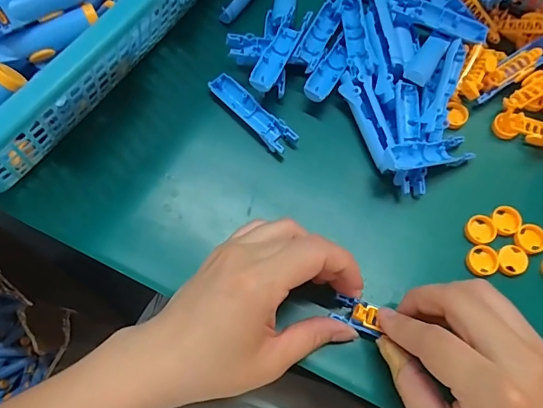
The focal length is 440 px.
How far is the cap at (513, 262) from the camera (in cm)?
29.2
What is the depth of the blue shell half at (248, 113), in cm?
32.7
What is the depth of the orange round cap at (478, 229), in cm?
30.1
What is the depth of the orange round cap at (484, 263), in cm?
29.4
